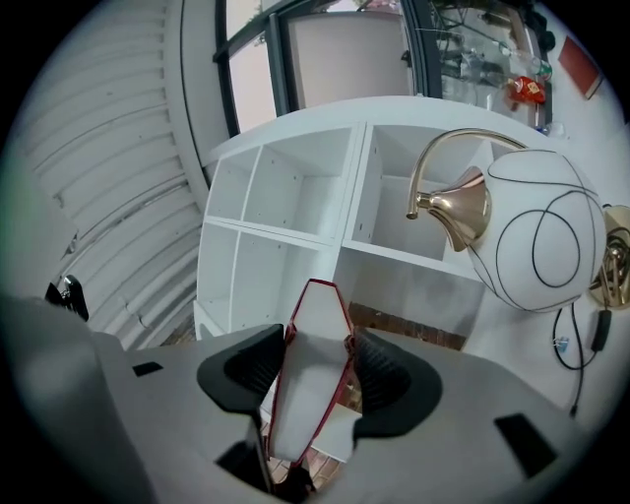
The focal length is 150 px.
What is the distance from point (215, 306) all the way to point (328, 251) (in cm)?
67.8

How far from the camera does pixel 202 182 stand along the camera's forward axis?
46.21 inches

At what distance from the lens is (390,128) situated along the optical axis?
26.6cm

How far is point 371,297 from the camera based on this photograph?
99.3cm

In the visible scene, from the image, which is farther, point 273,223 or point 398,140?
point 273,223

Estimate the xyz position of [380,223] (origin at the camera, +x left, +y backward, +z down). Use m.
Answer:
(-0.238, -0.532, -0.107)

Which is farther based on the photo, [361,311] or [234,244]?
[361,311]

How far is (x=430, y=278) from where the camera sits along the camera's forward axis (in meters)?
0.74

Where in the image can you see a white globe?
[536, 240]

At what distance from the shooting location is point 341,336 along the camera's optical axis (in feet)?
0.34

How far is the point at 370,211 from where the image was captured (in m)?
0.37

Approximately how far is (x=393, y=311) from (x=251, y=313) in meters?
0.91

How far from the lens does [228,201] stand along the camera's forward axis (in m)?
0.66

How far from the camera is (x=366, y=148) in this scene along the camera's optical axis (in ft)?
0.88

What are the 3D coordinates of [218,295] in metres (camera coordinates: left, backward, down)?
(0.540, -0.708, 0.237)

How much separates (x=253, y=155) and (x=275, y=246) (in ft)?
1.25

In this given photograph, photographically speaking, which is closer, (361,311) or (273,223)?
(273,223)

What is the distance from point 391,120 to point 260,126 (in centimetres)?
70.3
